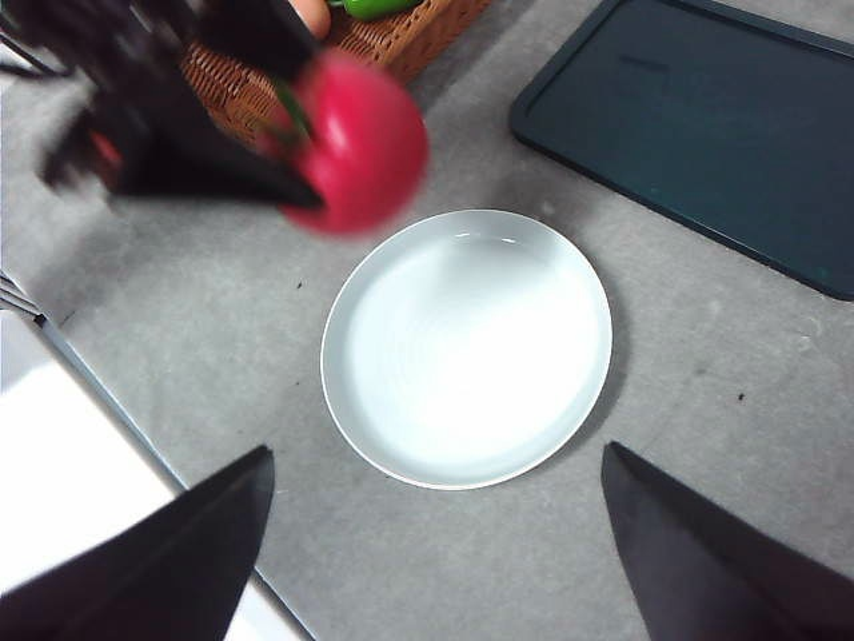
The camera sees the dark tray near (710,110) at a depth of 0.40 m.
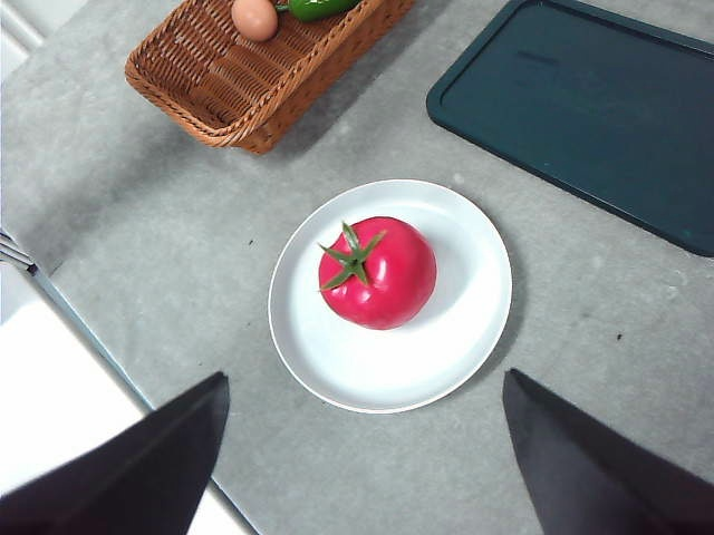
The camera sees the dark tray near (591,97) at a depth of 0.41 m.
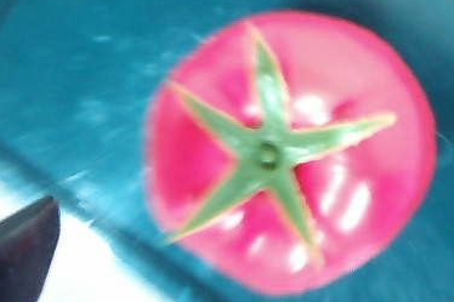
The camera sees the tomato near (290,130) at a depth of 0.13 m.
